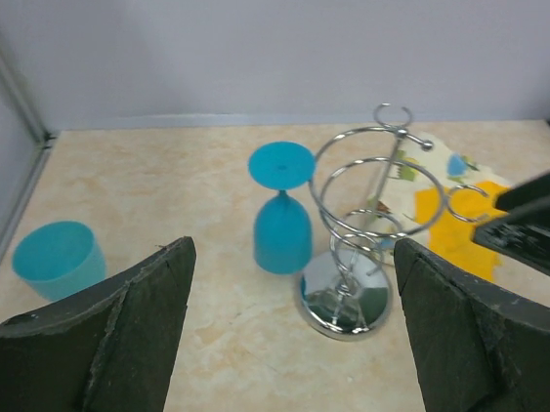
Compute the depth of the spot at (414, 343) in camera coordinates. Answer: 12.3 centimetres
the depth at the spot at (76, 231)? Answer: 45.9 centimetres
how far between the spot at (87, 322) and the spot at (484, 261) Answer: 60.1 centimetres
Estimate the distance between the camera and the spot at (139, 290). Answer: 10.0 centimetres
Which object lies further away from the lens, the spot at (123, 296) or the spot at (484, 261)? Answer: the spot at (484, 261)
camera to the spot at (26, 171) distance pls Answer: 76.9 centimetres
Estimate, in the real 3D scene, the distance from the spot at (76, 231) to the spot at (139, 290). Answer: 41.1 centimetres
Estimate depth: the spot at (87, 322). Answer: 7.6 centimetres
